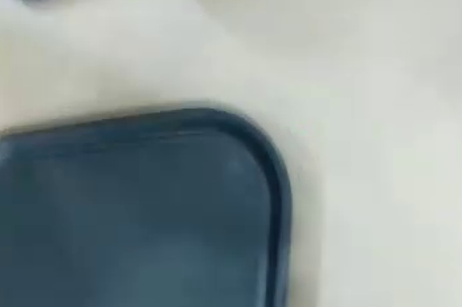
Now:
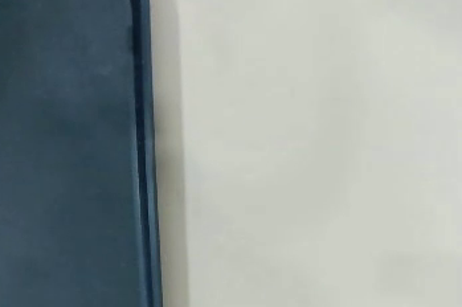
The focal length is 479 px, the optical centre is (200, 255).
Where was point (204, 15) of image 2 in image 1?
[352, 221]
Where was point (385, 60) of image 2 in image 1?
out of view
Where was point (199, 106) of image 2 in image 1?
out of view
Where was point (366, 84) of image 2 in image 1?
out of view
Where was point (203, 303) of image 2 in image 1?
out of view
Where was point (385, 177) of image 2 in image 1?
out of view
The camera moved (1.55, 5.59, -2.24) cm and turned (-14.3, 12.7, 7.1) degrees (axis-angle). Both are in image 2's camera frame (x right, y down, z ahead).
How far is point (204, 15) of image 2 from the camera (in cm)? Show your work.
Same point in image 1: (352, 221)
Lens distortion: too large to triangulate
Estimated depth ≈ 24.6 cm
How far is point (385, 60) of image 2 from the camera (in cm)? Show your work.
Same point in image 1: out of view, so can't triangulate
Estimated depth ≈ 23.0 cm
